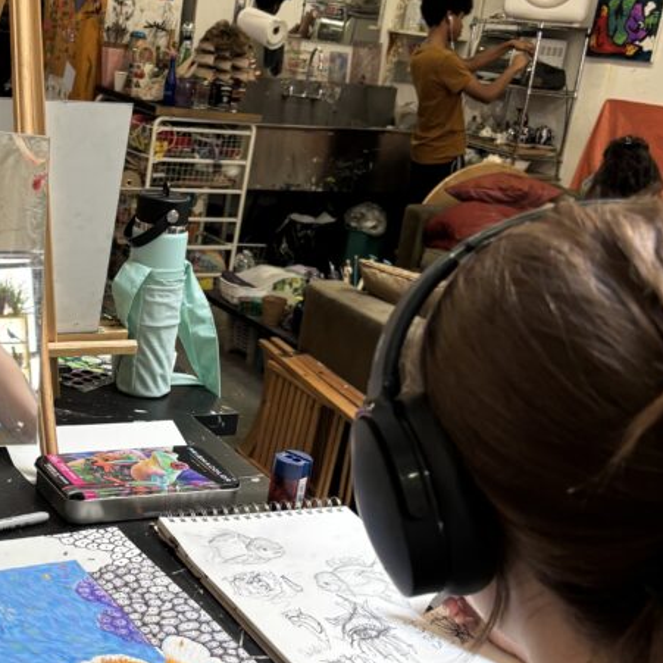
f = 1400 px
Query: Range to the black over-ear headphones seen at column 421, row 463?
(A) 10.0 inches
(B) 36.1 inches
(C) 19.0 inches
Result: B
